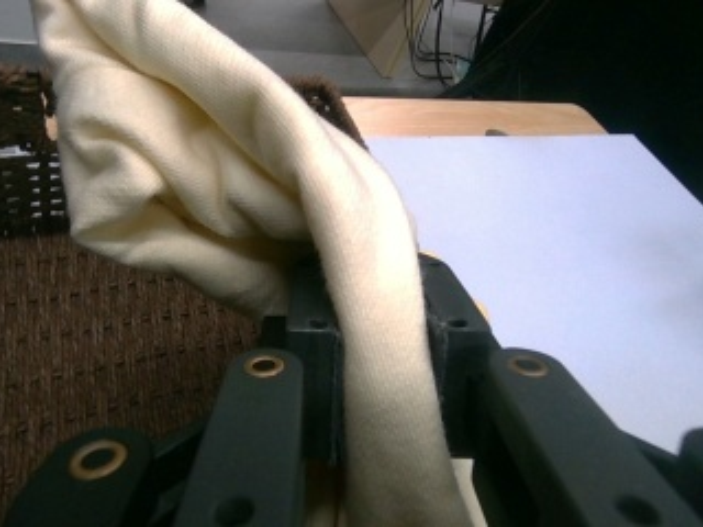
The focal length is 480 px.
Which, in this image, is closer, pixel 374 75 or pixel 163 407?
pixel 163 407

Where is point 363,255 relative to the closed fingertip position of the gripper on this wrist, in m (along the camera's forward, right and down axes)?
(-0.036, 0.001, -0.009)

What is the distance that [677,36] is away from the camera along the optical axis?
1254 mm

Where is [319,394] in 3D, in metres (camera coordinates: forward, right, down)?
(0.078, -0.005, 0.021)

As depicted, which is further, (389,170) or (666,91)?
(666,91)

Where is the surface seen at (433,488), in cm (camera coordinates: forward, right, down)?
(7.5, 1.3, 3.5)

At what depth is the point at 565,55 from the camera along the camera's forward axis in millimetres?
1525

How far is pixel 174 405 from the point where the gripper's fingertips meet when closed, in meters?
0.199

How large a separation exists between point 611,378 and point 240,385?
43.0 centimetres

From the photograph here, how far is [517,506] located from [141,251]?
3.15 inches

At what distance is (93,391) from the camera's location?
0.256 meters

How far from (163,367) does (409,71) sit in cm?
193.1

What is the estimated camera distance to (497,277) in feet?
1.457

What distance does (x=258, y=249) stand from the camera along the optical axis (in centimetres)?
10.2

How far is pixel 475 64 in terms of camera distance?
1726mm

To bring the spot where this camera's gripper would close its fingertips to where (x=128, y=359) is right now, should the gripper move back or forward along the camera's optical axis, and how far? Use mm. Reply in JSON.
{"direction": "forward", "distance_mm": 159}

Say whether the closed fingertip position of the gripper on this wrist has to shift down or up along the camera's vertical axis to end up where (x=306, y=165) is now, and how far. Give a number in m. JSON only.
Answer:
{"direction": "up", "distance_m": 0.024}

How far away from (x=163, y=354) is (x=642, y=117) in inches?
57.06

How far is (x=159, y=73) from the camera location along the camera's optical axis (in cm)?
8.6

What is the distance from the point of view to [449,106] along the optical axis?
0.648 meters

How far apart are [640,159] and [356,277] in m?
0.774

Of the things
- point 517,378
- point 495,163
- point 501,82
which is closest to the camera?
point 517,378

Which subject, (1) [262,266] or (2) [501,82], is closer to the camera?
(1) [262,266]

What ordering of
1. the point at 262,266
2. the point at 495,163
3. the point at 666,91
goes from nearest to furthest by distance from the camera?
the point at 262,266 → the point at 495,163 → the point at 666,91

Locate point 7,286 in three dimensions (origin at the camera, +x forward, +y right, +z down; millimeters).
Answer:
(273, -208, 14)

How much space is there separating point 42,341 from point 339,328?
0.256 m

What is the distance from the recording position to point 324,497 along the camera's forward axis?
0.084 m
